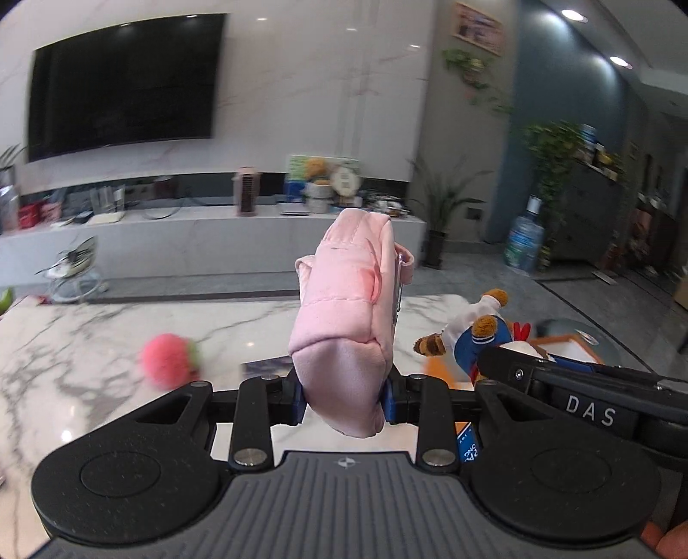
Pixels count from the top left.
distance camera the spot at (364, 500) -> 0.05 metres
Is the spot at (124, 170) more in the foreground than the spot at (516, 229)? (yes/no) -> yes
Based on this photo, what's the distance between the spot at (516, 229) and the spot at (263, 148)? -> 1.85 metres
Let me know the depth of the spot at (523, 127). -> 2.00 metres
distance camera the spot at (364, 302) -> 0.11 metres
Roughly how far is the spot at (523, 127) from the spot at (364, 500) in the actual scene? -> 2.71 metres
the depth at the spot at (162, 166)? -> 1.47 metres
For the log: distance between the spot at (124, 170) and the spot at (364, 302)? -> 1.90 metres
